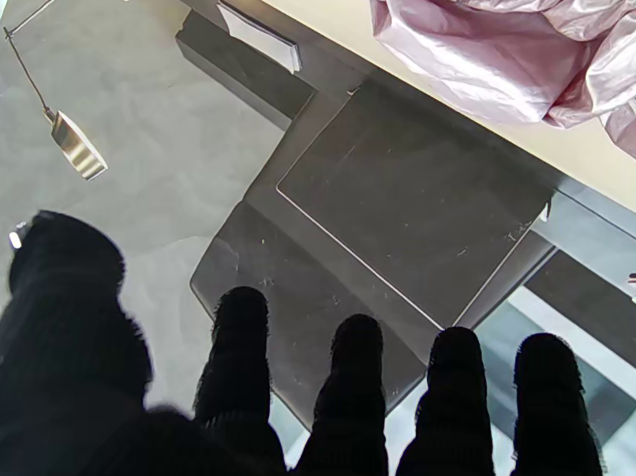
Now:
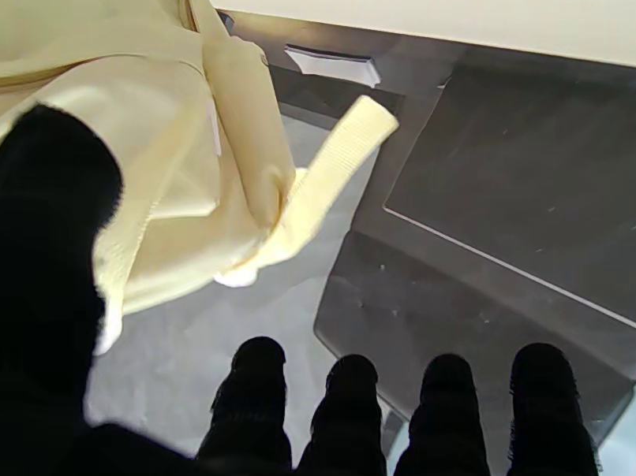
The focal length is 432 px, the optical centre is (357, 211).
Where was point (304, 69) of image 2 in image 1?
[231, 31]
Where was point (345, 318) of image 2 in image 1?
[220, 278]
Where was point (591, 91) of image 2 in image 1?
[460, 138]
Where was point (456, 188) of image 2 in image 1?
[339, 187]
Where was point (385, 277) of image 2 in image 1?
[262, 249]
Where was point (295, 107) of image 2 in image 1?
[216, 67]
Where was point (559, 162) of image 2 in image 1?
[422, 189]
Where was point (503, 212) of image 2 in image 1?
[371, 217]
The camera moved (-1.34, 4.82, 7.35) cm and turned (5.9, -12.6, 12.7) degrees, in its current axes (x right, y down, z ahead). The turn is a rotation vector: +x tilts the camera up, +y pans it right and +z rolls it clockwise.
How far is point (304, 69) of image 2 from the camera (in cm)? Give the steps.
Same point in image 1: (231, 31)
Lens distortion: small
Corrected for the turn = (231, 31) rotated by (-5.9, 12.6, -12.7) degrees = (303, 107)
Shift in y = 107 - 69 = 38 px
Pixels from centre = 107 - 211 = -104 px
Depth = (focal length · move down - pixels from centre · move ahead) / shift = (432 · 4.82 - (-104) · 7.35) / 38 = (2082.24 - (-764.4)) / 38 = 2846.64 / 38 = 74.9 cm
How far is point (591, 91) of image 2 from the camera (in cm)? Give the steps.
Same point in image 1: (460, 138)
Lens distortion: small
Corrected for the turn = (460, 138) rotated by (-5.9, 12.6, -12.7) degrees = (549, 146)
Shift in y = 146 - 91 = 55 px
Pixels from centre = 146 - 211 = -65 px
Depth = (focal length · move down - pixels from centre · move ahead) / shift = (432 · 4.82 - (-65) · 7.35) / 55 = (2082.24 - (-477.75)) / 55 = 2559.99 / 55 = 46.5 cm
